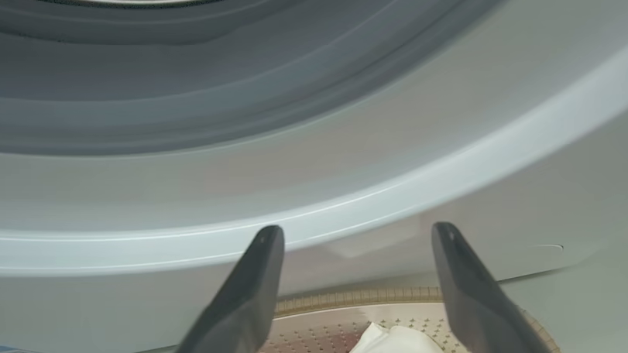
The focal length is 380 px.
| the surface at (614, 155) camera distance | 146 mm |
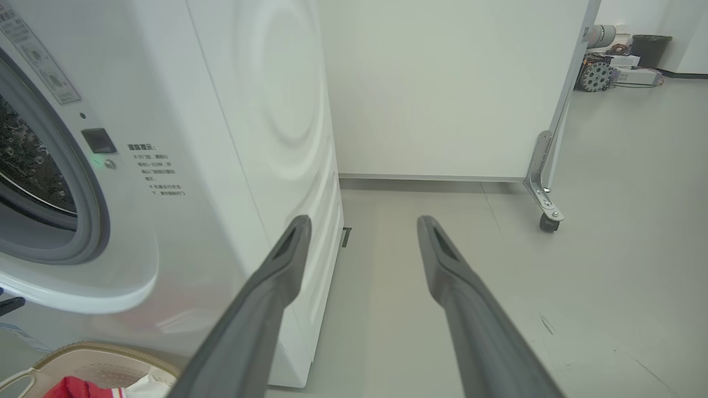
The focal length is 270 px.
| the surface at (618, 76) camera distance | 1941 mm |
